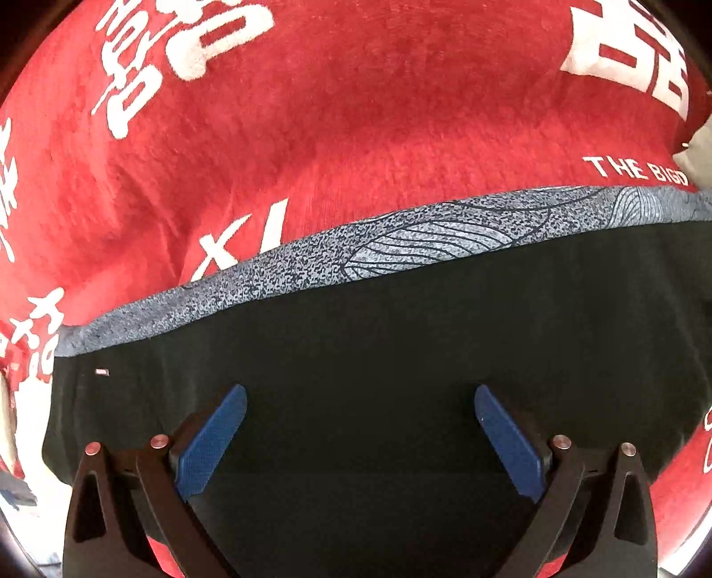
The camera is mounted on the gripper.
Let me know whether the surface at (x=526, y=164) is farther from the camera than 0.29 metres. Yes or no?
No.
Let me know whether the surface at (x=305, y=472) is farther from the camera than 0.06 metres. Yes or no?
Yes.
Let me know whether the surface at (x=457, y=369) is farther from the camera than 0.06 metres. Yes or no?
Yes.
Let me know whether the surface at (x=403, y=292) is farther from the camera than 0.3 metres. Yes or no?
No.
